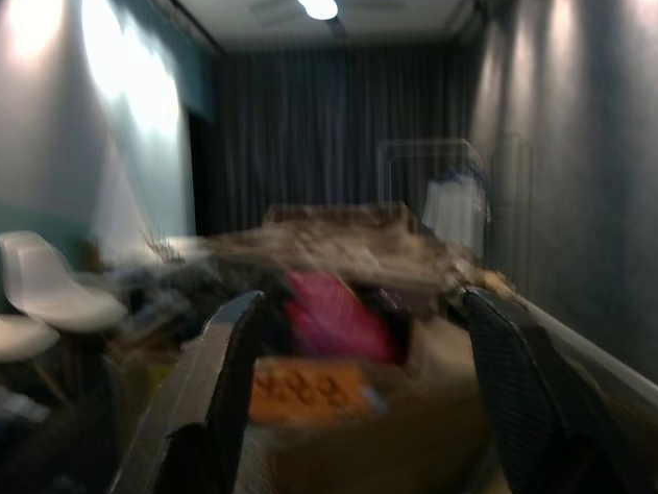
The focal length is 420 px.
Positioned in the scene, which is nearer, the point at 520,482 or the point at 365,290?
the point at 520,482

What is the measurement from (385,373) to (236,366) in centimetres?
30.5

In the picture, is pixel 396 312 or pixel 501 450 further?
pixel 396 312

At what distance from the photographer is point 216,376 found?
74 mm

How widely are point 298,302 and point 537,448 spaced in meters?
0.38

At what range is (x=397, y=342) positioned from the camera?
48.9cm

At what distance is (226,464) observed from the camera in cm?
7.4

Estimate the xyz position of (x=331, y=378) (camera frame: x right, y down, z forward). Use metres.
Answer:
(0.002, 0.118, 0.378)

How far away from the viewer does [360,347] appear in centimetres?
44.4

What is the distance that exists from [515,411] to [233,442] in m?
0.05

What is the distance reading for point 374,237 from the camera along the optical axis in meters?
0.82

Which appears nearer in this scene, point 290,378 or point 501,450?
point 501,450

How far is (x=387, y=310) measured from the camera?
1.623 feet

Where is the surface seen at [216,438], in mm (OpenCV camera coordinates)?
(-18, 31, 69)

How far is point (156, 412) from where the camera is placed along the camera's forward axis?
0.223ft

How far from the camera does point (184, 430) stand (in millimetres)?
65

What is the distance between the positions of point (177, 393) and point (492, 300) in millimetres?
68

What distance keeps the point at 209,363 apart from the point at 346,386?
318mm

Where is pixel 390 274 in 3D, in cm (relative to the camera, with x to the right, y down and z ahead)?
(7.3, 3.2, 50.1)

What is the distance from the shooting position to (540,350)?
0.256 feet

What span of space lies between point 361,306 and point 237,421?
16.11 inches
